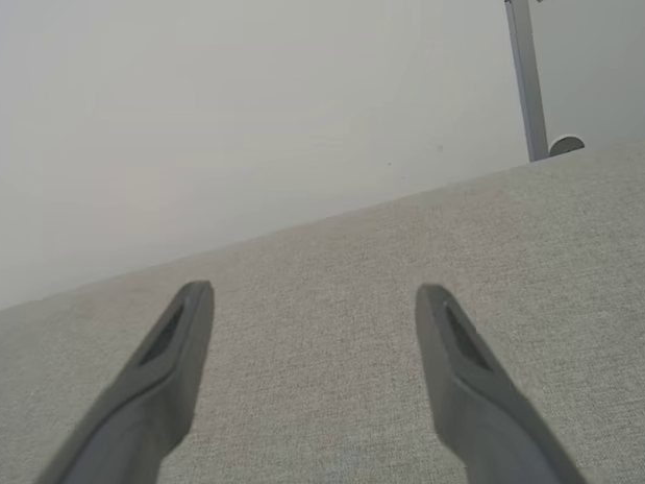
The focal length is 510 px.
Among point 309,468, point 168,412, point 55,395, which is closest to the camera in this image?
point 168,412

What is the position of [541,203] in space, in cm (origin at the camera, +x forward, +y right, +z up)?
(35.4, 14.9, 2.6)

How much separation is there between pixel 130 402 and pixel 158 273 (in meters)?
0.411

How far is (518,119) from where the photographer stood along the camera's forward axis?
0.605m

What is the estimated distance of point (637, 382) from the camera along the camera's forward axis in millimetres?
223

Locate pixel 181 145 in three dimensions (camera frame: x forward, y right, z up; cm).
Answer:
(63.6, -17.6, 12.0)

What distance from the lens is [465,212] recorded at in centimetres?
37.6

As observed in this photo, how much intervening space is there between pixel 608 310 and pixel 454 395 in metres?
0.209

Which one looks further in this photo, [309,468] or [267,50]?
[267,50]

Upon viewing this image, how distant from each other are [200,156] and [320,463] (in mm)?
478

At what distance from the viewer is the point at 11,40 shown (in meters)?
0.571

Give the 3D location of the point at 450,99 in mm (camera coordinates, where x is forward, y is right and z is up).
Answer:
(596, 149, 165)

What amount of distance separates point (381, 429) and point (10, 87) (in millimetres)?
605

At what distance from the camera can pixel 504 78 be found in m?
0.582

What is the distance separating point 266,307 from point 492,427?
11.08 inches

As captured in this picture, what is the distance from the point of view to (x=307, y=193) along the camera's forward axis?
66.4cm

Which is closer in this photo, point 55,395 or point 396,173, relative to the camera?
point 55,395

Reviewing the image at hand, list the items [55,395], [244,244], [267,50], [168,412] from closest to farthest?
[168,412] < [55,395] < [244,244] < [267,50]

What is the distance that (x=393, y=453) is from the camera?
0.234m

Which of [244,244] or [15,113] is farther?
[15,113]

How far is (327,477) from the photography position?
235 mm

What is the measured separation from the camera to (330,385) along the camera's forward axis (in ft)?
0.906

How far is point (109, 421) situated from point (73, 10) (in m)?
0.612
